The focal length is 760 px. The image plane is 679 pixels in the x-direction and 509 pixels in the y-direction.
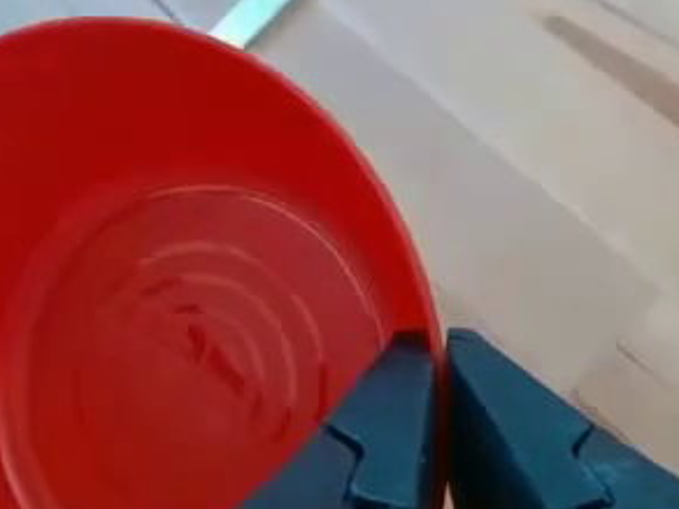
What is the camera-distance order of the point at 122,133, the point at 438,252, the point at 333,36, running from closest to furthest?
the point at 122,133 < the point at 438,252 < the point at 333,36

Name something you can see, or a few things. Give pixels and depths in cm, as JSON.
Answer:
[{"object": "red mini bowl", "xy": [75, 321], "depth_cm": 15.5}]

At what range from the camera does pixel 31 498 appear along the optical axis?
6.08 inches

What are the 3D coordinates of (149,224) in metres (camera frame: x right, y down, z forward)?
(-0.037, -0.006, 0.151)

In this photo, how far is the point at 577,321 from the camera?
231 mm

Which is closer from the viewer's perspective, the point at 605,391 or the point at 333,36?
the point at 605,391

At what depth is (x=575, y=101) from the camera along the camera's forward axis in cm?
24.6

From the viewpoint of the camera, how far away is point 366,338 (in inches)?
5.44

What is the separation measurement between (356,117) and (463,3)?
56 mm

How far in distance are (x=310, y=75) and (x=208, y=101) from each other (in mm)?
149

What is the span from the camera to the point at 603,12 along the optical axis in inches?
9.86

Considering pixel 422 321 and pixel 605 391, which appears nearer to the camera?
pixel 422 321

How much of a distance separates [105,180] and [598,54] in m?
0.173

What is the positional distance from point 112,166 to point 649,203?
165mm

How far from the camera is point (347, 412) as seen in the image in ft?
0.258

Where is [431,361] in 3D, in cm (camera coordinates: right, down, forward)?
(1.1, 1.3, 9.3)

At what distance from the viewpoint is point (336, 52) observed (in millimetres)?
274

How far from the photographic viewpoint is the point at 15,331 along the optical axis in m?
0.157
